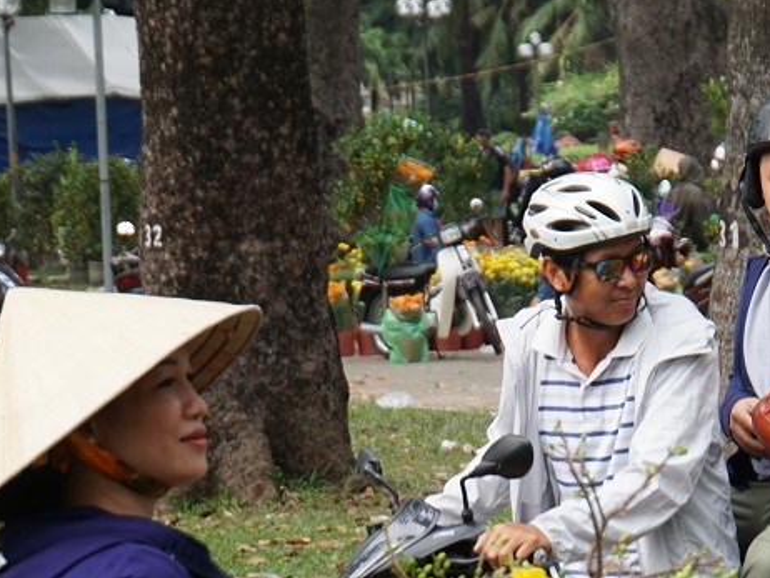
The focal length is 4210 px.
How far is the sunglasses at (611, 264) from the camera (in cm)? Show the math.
Opposite edges: (578, 266), (654, 249)
True span ≈ 14.1 cm
Span in pixels = √((654 - 578)² + (266 - 249)²) = 78 px
Depth = focal length · true span / span in pixels = 4210 · 14.1 / 78 = 761.0 cm
